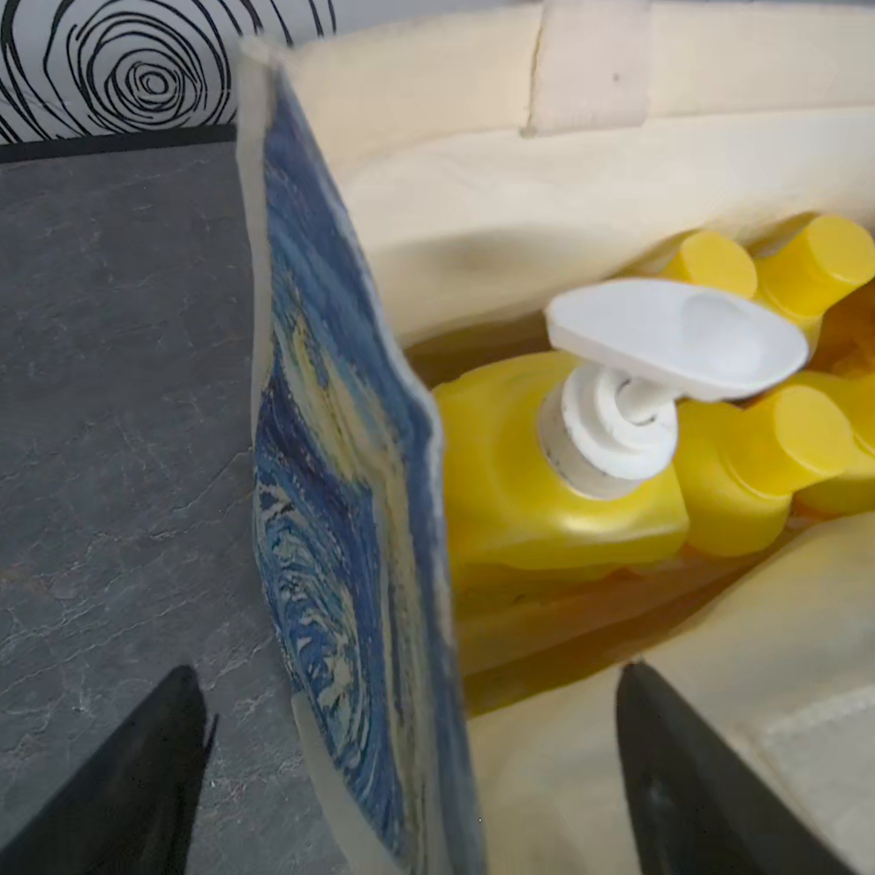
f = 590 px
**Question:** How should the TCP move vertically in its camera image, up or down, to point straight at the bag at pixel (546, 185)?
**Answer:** Up, in the image.

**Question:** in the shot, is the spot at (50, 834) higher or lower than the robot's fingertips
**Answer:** The spot at (50, 834) is lower in the shot.

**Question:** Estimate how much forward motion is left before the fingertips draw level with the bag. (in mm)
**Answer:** 122 mm more.

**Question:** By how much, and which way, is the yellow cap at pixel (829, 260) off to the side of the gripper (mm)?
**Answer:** For the yellow cap at pixel (829, 260): 148 mm right.

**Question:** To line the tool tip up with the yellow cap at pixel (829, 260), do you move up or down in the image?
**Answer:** Go up.

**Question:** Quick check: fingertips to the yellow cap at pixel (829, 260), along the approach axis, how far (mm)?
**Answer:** 137 mm forward.

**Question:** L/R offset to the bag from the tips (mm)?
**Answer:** Something like 43 mm right.

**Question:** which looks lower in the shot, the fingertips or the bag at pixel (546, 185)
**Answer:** The fingertips are lower in the shot.

